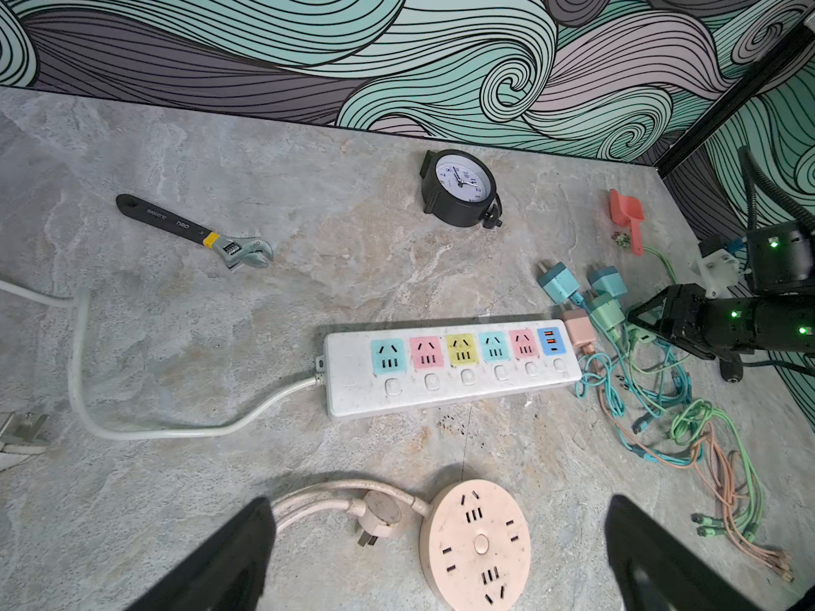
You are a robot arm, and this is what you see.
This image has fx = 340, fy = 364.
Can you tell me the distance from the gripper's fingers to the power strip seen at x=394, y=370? 25.8 centimetres.
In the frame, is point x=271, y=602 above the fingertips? No.
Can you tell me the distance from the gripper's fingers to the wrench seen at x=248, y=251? 36.5 centimetres.
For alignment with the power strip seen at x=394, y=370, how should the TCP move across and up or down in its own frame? Left by 4.2 centimetres, then down by 11.6 centimetres.
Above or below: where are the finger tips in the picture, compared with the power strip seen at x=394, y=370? Below.
